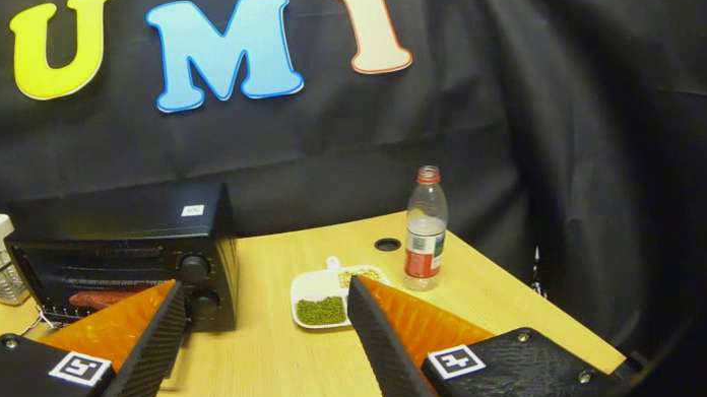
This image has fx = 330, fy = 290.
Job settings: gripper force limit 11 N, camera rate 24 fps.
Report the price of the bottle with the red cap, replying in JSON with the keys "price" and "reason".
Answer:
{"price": null, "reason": "The photo doesn't show what the bottle cost, so I can't tell."}
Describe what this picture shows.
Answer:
A gripper with orange fingers faces a wooden table holding a black toaster oven, a white divided tray of green and pale yellow pieces, and a clear bottle, with colorful letters on a black cloth behind.
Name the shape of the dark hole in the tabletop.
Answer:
Round, like an oval from here
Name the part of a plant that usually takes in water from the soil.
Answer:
The roots usually take in water from the soil.
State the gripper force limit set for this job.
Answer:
The gripper force limit is 11 N.
The food seen at <99, 298> is how far from the spot at pixel <147, 108>? No need to be exact.
Answer:
19 in
Give me the depth of the spot at pixel <233, 47>. No need to be exact.
Answer:
24 in
